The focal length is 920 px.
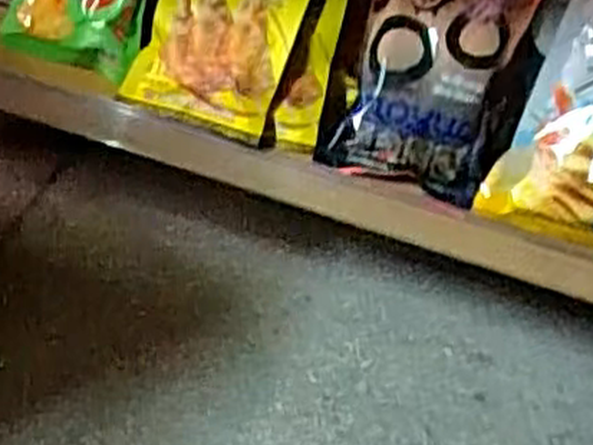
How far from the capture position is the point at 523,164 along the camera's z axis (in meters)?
0.80

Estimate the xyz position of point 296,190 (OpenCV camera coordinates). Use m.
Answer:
(-0.001, -0.029, 0.843)

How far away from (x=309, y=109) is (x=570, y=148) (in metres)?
0.22

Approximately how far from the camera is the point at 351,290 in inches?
35.75

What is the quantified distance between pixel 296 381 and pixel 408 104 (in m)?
0.27

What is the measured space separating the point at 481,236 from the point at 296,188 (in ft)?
0.54

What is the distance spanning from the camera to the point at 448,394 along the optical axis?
84.8 cm

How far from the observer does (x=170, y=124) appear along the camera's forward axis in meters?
0.87

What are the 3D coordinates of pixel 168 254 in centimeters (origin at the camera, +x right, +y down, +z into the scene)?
(-12.8, 3.2, 91.3)

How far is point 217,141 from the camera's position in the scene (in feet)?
2.80

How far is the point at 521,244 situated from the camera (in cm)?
80.9

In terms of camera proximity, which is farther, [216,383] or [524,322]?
[524,322]

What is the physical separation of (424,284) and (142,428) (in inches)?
12.56

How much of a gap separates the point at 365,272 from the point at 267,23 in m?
0.26

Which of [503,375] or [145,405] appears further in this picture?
[503,375]

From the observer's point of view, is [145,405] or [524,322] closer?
[145,405]

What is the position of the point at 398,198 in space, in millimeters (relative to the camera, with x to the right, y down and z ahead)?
(89, -21, 839)

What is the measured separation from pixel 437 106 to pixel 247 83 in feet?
0.56

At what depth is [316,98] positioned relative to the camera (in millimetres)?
840

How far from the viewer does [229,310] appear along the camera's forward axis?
0.88 metres

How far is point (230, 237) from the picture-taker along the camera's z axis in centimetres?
90.9
